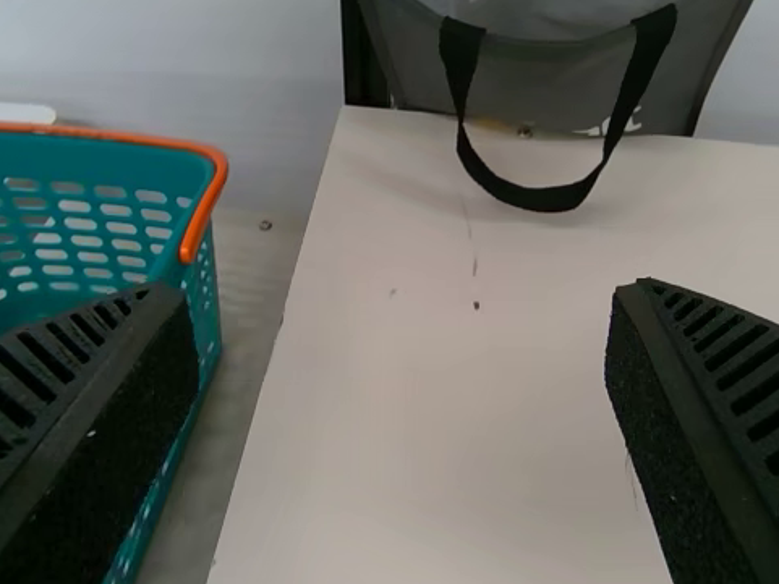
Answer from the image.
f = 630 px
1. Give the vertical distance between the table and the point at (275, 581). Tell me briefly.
Measured up from the table, the point at (275, 581) is at 0.0 inches.
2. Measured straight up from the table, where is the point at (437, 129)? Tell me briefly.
Measured up from the table, the point at (437, 129) is at 0.0 inches.
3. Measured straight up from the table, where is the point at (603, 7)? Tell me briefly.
Measured up from the table, the point at (603, 7) is at 2.6 inches.
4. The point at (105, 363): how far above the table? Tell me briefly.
Measured up from the table, the point at (105, 363) is at 10.1 inches.
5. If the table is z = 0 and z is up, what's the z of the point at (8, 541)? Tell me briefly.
The point at (8, 541) is 10.6 inches above the table.
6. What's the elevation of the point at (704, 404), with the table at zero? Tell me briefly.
The point at (704, 404) is 10.4 inches above the table.
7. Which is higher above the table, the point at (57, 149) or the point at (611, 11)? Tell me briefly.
Of the point at (57, 149) and the point at (611, 11), the point at (611, 11) is higher.
